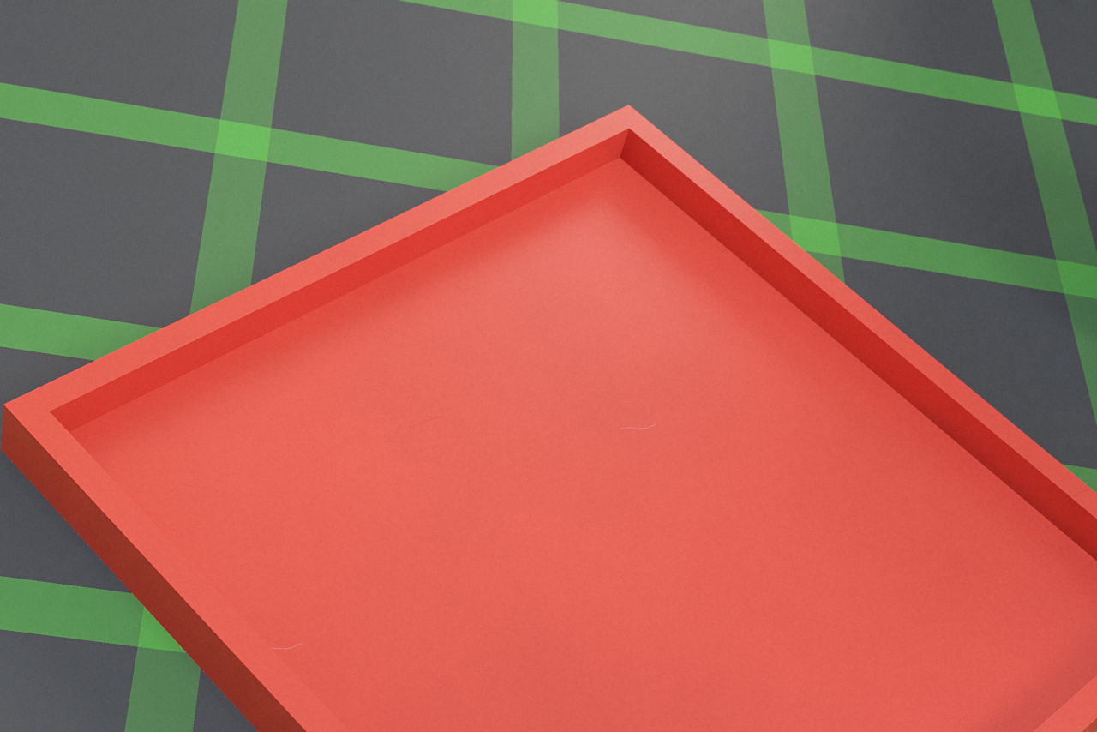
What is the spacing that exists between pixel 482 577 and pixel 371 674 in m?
0.025

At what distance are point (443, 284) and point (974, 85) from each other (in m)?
0.139

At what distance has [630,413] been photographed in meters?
0.349

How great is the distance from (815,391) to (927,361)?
20 mm

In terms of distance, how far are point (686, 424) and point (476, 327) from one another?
0.126 feet

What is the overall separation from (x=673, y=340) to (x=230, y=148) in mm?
85

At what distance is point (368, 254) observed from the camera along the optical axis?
0.350m

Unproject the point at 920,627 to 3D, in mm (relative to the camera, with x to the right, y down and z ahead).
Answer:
(58, 41, 331)

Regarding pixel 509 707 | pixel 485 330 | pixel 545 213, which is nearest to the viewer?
pixel 509 707

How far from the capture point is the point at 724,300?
0.372 m

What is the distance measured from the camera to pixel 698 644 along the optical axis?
12.57 inches

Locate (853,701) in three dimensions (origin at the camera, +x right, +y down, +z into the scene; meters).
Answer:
(0.046, 0.050, 0.318)

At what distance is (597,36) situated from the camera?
0.421 metres

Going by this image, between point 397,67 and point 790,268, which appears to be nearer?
point 790,268

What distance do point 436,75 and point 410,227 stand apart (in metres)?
0.055

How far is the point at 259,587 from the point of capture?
1.011 ft

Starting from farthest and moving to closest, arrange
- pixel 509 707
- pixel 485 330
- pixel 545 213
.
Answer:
pixel 545 213
pixel 485 330
pixel 509 707

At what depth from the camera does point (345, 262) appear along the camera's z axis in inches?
13.67

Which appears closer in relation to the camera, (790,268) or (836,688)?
(836,688)

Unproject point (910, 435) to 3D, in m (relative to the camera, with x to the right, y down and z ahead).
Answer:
(0.061, 0.012, 0.360)

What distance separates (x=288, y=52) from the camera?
39.7cm

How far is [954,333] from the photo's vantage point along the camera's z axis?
0.385 metres
